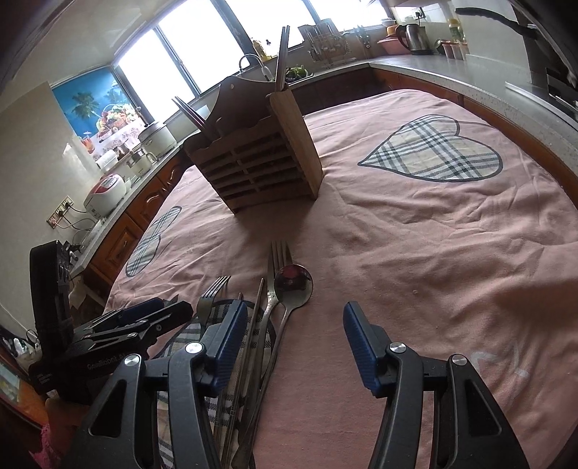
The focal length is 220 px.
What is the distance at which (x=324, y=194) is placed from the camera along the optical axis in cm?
26.8

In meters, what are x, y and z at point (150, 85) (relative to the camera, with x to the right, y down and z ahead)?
(-1.554, -1.759, 1.534)

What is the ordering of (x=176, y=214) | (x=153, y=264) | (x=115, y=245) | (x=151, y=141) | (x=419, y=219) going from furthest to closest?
(x=151, y=141), (x=115, y=245), (x=176, y=214), (x=153, y=264), (x=419, y=219)

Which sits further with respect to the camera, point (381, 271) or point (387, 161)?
point (387, 161)

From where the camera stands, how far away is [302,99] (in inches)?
44.48

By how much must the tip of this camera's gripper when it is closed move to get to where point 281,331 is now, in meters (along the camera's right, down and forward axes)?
(-0.011, 0.030, 0.040)

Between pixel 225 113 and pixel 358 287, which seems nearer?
pixel 358 287

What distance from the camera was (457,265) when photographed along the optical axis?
0.130 m

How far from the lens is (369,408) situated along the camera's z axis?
106 millimetres

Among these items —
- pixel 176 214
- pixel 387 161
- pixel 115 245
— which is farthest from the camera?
pixel 115 245

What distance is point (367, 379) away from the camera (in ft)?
0.242

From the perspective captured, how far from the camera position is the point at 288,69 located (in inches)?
47.83

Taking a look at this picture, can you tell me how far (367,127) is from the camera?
0.354 metres

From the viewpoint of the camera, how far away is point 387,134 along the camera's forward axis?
0.309 m

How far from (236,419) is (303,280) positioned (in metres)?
0.129

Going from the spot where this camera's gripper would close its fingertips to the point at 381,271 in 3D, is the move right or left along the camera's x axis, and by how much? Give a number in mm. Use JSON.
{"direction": "right", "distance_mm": 67}

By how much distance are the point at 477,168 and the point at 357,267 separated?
19.0 centimetres

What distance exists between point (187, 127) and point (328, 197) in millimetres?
2219

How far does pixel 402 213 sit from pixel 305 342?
0.146m

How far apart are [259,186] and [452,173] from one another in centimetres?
24.0

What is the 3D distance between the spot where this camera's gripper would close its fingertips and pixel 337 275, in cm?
6.6

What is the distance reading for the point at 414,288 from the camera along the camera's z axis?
142 mm

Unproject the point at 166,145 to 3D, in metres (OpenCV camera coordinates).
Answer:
(-1.033, -0.828, 1.460)

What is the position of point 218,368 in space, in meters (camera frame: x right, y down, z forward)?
(-0.028, 0.045, 0.071)

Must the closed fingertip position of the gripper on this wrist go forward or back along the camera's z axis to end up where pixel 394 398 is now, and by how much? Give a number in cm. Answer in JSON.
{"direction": "back", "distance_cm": 7.7}

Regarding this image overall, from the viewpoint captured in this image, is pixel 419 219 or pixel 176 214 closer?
pixel 419 219

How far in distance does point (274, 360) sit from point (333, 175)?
23.9 centimetres
